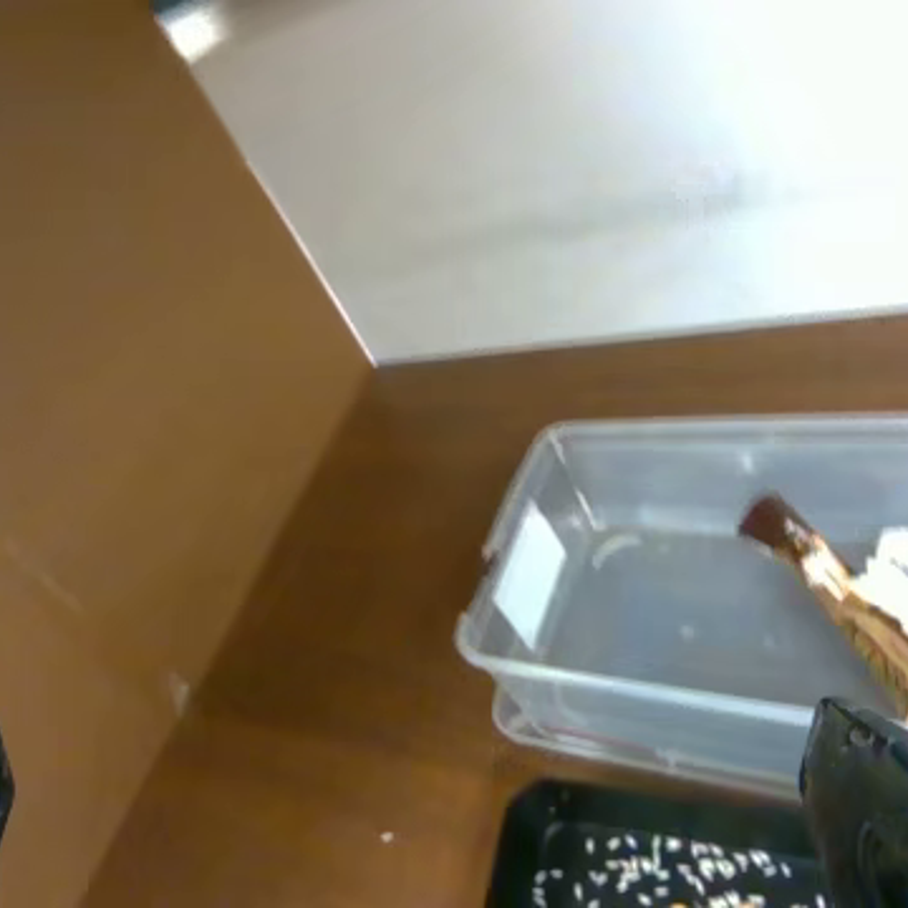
Would you say the shallow black tray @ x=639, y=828 is left or right of the gripper? Right
Is the gripper going to be short of the shallow black tray even after moving 11 centimetres in the direction it points? Write 1 for yes and 0 for no. 1
What up/down adjustment of the end effector, in its own frame, centers it on the shallow black tray? Report lengths in centimeters. No need to be exact. Down 32 centimetres
